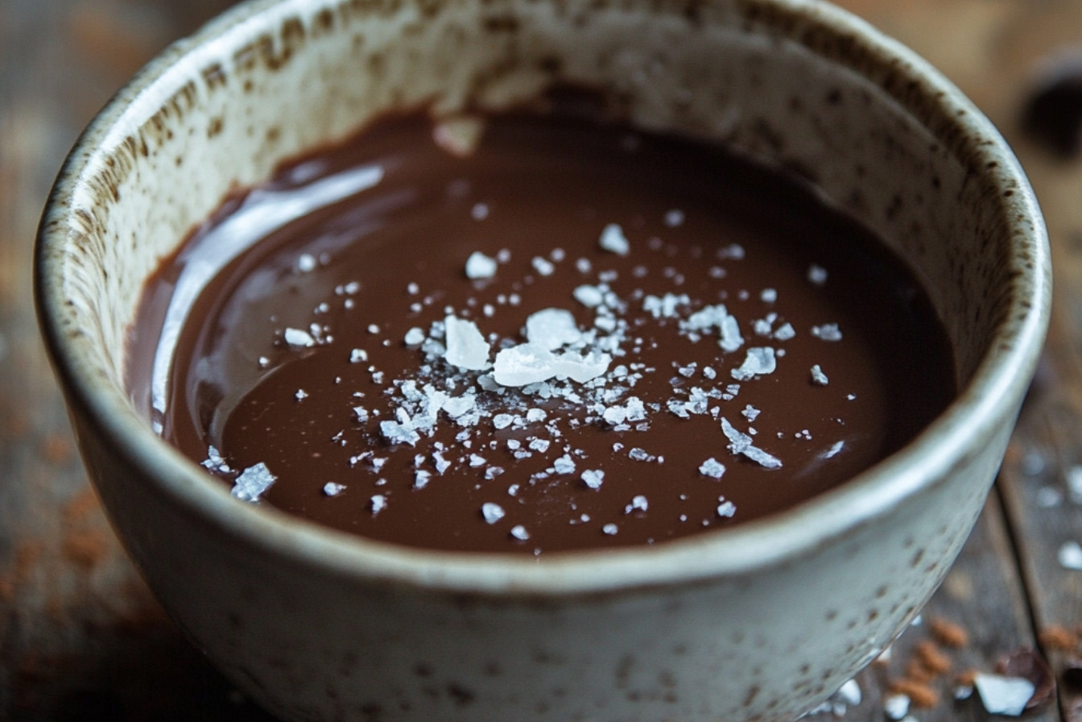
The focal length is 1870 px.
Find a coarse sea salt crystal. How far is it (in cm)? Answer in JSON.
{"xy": [547, 365], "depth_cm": 18.4}
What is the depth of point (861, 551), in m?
0.148
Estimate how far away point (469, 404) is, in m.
0.180
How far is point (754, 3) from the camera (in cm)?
20.4
